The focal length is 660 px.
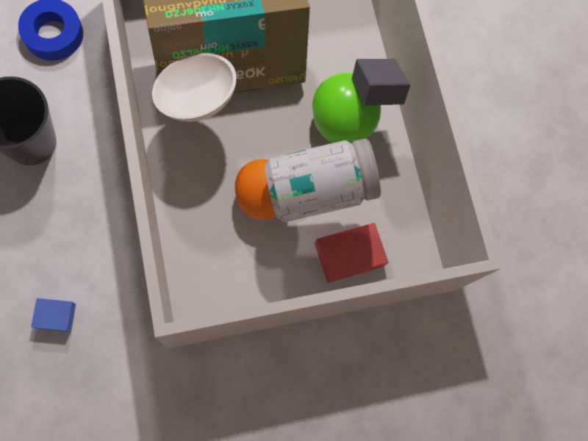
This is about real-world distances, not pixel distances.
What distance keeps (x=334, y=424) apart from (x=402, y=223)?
0.22 meters

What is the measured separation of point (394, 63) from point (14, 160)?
392 mm

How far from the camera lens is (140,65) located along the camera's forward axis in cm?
71.9

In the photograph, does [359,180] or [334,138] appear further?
[334,138]

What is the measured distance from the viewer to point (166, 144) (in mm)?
698

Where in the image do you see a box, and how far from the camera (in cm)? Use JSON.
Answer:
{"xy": [234, 37], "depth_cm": 63.7}

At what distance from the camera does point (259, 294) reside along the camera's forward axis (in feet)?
2.19

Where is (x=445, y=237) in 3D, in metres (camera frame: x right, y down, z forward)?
(0.153, 0.017, 0.670)

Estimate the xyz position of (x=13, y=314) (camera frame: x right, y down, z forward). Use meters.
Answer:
(-0.272, 0.091, 0.642)

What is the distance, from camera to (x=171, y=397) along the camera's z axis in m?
0.64

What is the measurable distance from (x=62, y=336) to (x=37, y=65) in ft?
0.96

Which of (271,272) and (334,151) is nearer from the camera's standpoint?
(334,151)

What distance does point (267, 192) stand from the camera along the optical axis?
63.5 cm

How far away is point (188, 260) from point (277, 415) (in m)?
0.18

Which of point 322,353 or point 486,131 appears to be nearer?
point 322,353

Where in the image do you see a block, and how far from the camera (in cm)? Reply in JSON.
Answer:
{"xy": [380, 81], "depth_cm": 61.8}

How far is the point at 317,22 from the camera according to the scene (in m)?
0.75

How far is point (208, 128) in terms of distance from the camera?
707 mm

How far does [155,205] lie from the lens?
0.68m
